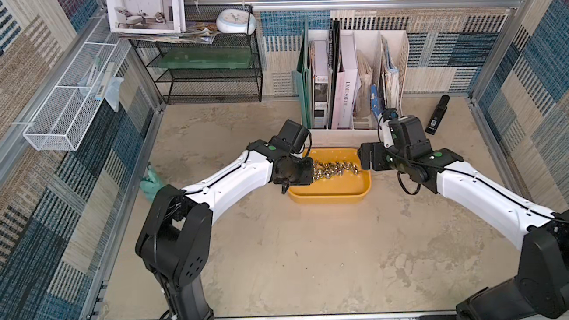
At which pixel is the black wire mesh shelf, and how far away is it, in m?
(205, 63), 0.955 m
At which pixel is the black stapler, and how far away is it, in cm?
(440, 110), 113.3 cm
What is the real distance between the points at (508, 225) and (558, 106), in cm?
55.9
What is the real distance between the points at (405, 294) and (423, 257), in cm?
11.1
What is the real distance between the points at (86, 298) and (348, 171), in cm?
78.3
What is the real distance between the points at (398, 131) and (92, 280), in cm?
87.4
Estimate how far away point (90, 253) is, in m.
0.875
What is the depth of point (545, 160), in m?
0.925
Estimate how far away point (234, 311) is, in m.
0.794
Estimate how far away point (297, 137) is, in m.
0.739
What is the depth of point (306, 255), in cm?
87.4
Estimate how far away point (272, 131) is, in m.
1.140
